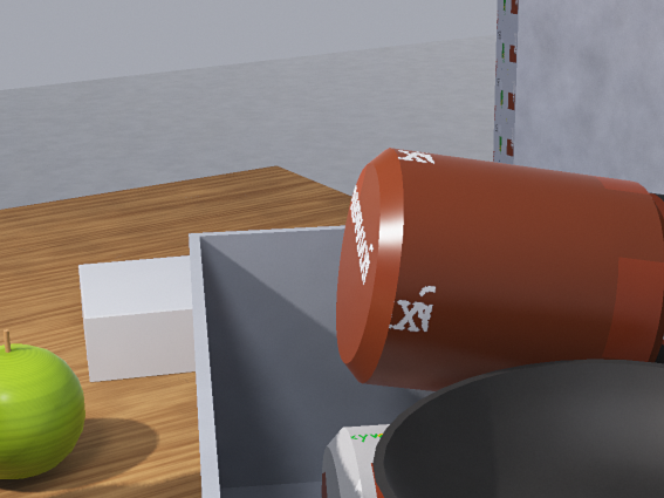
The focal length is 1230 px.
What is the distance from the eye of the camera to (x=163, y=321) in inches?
26.06

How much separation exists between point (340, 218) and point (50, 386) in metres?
0.442

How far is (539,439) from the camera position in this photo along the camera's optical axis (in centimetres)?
38.6

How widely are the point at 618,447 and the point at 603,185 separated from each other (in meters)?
0.088

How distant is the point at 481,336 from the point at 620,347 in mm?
45

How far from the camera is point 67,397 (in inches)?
21.53

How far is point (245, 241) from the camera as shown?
0.512m

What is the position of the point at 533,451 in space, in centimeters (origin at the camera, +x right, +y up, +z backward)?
(6.2, -6.3, -38.4)

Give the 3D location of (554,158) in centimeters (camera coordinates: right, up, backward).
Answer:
(22.0, 8.9, -122.9)

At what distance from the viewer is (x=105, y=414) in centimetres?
62.6

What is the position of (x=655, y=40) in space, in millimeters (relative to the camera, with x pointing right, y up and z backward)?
(283, 182, -1088)

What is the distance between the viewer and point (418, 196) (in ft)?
1.274

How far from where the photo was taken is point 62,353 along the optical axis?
70.4cm

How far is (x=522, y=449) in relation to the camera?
0.384 metres

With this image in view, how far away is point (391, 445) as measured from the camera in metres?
0.355

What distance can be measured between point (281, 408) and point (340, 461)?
146 mm
